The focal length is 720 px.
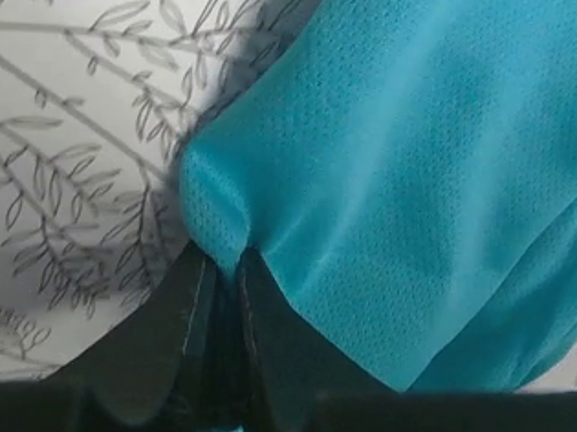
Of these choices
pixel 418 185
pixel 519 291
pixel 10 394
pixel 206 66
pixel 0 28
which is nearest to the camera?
pixel 10 394

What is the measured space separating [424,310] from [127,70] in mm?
108

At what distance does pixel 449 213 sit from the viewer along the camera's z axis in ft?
0.562

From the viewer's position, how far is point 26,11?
0.098 m

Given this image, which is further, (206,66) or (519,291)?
(519,291)

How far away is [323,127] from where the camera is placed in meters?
0.134

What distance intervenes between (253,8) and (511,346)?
6.00 inches

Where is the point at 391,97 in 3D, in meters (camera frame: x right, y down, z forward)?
(0.020, -0.023, 0.141)

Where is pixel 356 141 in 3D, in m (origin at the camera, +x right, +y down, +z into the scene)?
(0.013, -0.015, 0.142)

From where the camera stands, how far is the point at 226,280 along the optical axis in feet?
0.413

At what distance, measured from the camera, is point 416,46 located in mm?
135

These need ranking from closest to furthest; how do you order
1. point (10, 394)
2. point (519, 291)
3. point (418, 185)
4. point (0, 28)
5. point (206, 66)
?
point (10, 394)
point (0, 28)
point (206, 66)
point (418, 185)
point (519, 291)

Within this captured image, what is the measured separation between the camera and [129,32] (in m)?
0.108

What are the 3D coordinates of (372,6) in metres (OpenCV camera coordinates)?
(0.014, -0.036, 0.123)

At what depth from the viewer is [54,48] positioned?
0.339 feet

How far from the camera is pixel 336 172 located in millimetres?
144

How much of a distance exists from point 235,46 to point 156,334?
0.171ft

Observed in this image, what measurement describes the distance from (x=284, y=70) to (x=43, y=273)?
2.29 inches

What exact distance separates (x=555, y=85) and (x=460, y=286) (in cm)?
5.6

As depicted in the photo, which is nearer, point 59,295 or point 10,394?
point 10,394

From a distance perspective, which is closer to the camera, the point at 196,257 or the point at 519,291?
the point at 196,257

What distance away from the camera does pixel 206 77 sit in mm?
122

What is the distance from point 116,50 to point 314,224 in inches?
2.36
